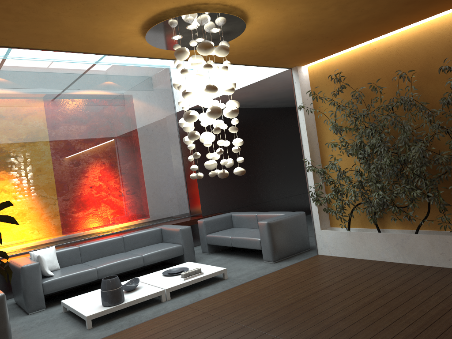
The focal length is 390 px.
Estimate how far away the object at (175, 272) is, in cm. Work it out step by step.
Endpoints: (162, 275), (188, 268)
True span ≈ 39.0 cm
Span in the image = √((188 − 162)² + (275 − 268)²) = 27 px
Distance = focal length × true span ÷ span in the image = 390 × 39.0 ÷ 27 = 563.3 cm
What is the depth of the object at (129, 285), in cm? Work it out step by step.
Endpoints: (123, 289), (139, 279)
True span ≈ 25.1 cm
Span in the image = √((139 − 123)² + (289 − 279)²) = 19 px
Distance = focal length × true span ÷ span in the image = 390 × 25.1 ÷ 19 = 515.2 cm
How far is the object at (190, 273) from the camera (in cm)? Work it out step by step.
Endpoints: (181, 277), (201, 270)
True span ≈ 29.7 cm
Span in the image = √((201 − 181)² + (277 − 270)²) = 21 px
Distance = focal length × true span ÷ span in the image = 390 × 29.7 ÷ 21 = 551.6 cm
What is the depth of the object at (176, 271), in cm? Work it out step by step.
Endpoints: (165, 272), (184, 268)
True span ≈ 27.2 cm
Span in the image = √((184 − 165)² + (272 − 268)²) = 19 px
Distance = focal length × true span ÷ span in the image = 390 × 27.2 ÷ 19 = 558.3 cm
